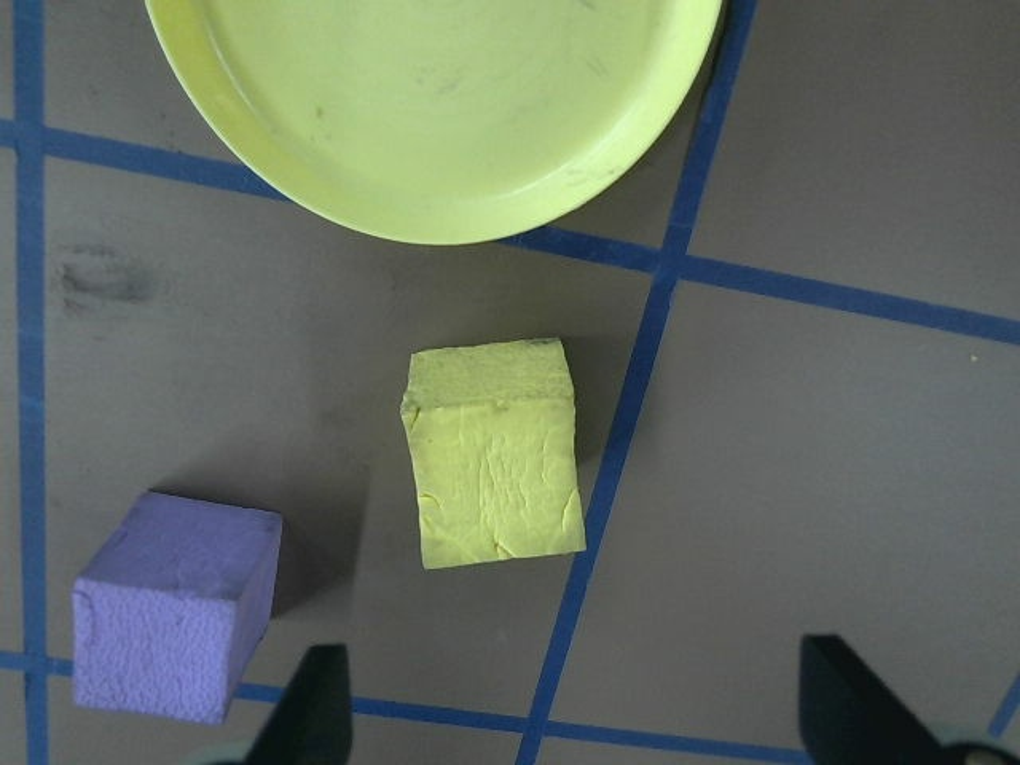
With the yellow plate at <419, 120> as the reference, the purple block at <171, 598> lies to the left in the picture.
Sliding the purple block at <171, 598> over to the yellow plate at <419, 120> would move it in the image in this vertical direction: up.
